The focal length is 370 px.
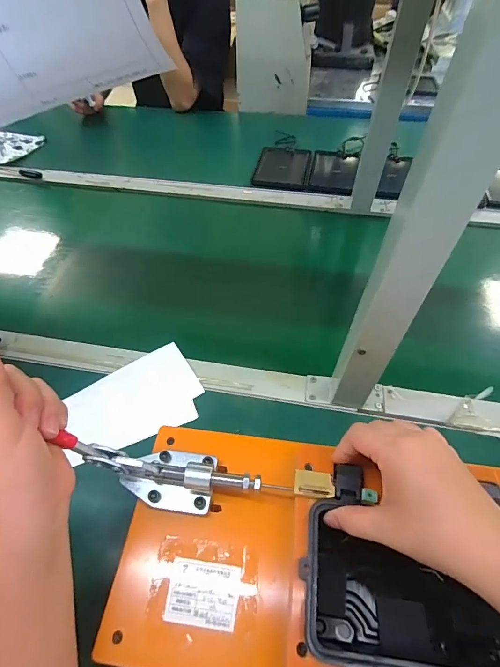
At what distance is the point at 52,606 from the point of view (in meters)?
0.230

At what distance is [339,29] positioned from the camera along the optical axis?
111.3 cm

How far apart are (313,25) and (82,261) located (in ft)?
3.450

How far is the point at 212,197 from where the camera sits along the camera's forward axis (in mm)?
757

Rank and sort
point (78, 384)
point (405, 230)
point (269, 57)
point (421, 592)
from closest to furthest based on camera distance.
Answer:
point (405, 230), point (421, 592), point (78, 384), point (269, 57)

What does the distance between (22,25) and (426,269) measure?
1.070ft

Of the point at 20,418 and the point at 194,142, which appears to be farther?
the point at 194,142

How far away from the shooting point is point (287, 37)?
928 mm

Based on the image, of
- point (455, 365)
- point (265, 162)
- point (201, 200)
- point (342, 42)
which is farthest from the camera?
point (455, 365)

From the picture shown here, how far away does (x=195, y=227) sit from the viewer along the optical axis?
76.8 cm

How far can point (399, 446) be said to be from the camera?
253 millimetres

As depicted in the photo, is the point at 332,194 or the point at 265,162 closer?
the point at 332,194

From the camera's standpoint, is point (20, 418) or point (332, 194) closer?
point (20, 418)

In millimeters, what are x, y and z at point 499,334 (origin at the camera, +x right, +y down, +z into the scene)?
(1017, 5, 1492)

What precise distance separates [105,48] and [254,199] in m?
0.539

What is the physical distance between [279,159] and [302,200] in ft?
0.529

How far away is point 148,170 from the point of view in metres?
1.180

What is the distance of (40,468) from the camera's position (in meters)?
0.225

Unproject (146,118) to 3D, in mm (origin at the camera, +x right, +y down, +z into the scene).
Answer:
(-314, -652, 1111)

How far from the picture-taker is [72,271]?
0.670 m

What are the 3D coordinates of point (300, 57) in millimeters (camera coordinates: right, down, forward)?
(130, -714, 947)

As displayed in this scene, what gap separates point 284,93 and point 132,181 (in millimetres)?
513

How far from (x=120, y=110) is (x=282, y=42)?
50.4cm
